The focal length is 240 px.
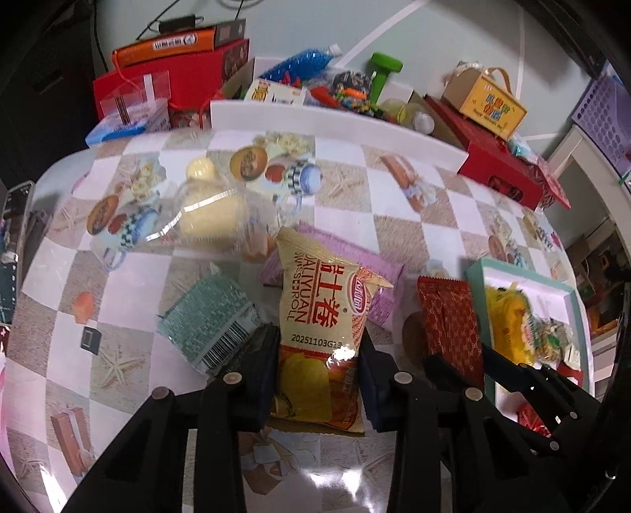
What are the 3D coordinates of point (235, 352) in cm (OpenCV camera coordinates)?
(-4.6, 4.8, 13.2)

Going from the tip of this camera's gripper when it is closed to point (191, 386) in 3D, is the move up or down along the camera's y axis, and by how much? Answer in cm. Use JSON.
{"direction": "down", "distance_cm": 4.4}

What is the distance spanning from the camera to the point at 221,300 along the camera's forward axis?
14.5 cm

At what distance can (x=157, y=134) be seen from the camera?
0.750 feet

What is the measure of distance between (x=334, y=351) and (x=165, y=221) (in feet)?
0.478

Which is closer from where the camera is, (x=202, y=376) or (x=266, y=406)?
(x=266, y=406)

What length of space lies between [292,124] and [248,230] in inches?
7.56

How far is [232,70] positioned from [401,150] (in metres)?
0.357

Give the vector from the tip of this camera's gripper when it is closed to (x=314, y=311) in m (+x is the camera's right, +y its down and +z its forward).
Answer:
(0.000, -0.018, -0.032)

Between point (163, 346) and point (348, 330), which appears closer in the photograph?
point (348, 330)

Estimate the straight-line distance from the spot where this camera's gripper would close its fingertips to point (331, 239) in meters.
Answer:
0.073

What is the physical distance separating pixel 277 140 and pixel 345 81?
1.020ft

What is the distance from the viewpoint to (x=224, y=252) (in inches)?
7.43

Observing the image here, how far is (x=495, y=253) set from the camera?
264mm

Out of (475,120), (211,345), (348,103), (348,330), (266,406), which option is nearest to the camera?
(266,406)

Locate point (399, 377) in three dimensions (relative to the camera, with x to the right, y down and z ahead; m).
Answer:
(0.030, 0.038, 0.077)

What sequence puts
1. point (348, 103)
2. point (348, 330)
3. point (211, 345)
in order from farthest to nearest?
point (348, 103) > point (211, 345) > point (348, 330)

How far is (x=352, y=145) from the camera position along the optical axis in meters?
0.281

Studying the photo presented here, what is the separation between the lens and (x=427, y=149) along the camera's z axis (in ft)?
1.018

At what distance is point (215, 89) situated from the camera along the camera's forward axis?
307mm

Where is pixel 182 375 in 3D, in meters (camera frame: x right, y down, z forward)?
(-0.091, 0.072, 0.139)

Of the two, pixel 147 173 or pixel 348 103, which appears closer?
pixel 147 173

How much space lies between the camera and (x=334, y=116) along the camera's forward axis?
275mm

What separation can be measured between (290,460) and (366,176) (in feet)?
0.922

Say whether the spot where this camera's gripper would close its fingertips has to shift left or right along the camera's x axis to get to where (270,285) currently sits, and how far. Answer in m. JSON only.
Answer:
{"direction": "left", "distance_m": 0.033}

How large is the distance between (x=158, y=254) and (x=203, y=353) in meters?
0.103

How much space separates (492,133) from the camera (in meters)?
0.446
